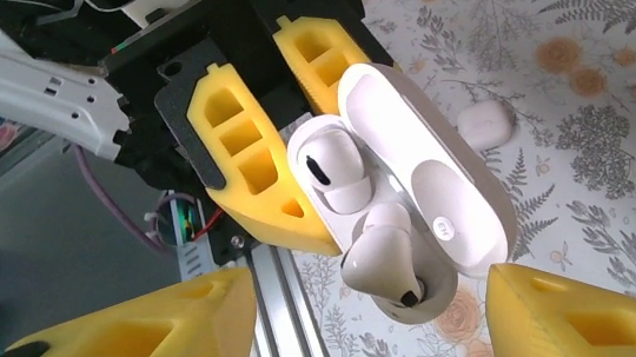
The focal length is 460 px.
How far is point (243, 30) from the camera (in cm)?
16.6
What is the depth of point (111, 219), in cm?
58.9
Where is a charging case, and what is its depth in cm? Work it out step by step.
Location: (415, 153)
Edge pixels: (334, 237), (461, 138)
Span in the image = √((461 − 334)² + (237 − 138)²) = 161 px
Real span ≈ 4.0 cm
Distance from the camera = focal length × real span / span in the image = 460 × 4.0 / 161 = 11.4 cm
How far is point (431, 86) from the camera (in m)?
0.481
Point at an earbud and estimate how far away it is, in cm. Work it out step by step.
Location: (378, 264)
Edge pixels: (369, 213), (386, 298)
Span in the image = √((386 − 369)² + (298 − 213)²) = 87 px
Real span ≈ 2.0 cm
Distance from the camera = focal length × real span / span in the image = 460 × 2.0 / 87 = 10.6 cm
